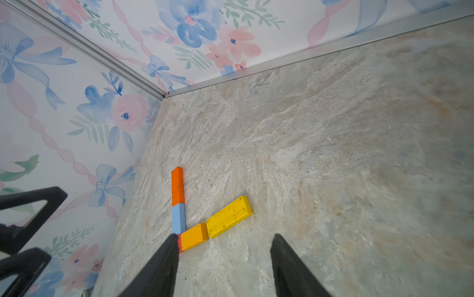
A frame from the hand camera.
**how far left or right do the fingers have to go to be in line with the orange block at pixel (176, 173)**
left: 5.0 inches

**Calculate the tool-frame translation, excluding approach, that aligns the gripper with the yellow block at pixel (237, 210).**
right: 0.7 inches, down: 4.7 inches

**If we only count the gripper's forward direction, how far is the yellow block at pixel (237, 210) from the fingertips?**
approximately 5.5 inches

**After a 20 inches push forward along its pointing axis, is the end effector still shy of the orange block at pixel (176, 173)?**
no

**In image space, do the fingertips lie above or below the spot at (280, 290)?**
above

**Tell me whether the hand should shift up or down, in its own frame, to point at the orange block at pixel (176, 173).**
down

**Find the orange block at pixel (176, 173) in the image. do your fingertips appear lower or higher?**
lower

